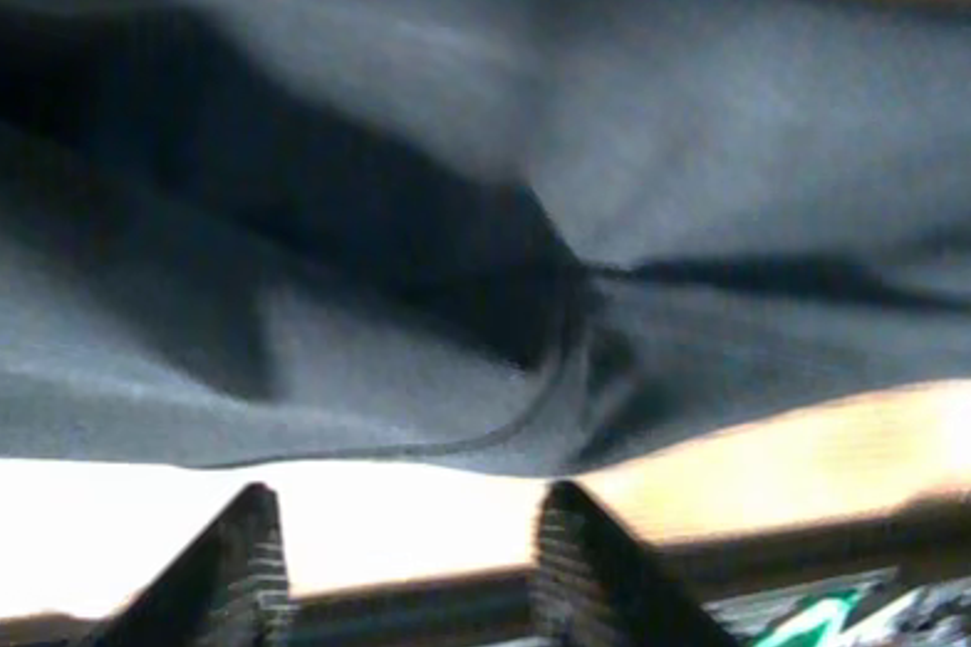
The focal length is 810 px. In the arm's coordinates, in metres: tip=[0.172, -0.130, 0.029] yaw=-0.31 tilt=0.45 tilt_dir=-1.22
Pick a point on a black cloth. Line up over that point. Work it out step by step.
Black cloth: pixel (167, 149)
Where the gripper would land: (352, 343)
Gap right in the image ≈ -0.019 m
Gap up in the image ≈ 0.026 m
Image right, in the arm's axes = (cos(yaw), sin(yaw)) = (cos(-0.31), sin(-0.31)) = (0.952, -0.305)
Image up, in the arm's axes = (-sin(yaw), cos(yaw)) = (0.305, 0.952)
Move = gap right × image right + gap up × image up = -0.019 × (0.952, -0.305) + 0.026 × (0.305, 0.952) = (-0.010, 0.031) m
New position = tip + move = (0.172, -0.130) + (-0.010, 0.031) = (0.162, -0.099) m
Distance to move = √((-0.010)² + 0.031²) = 0.033 m
Lined up before the move (within 0.02 m)? 0.033 ≥ 0.02, so no
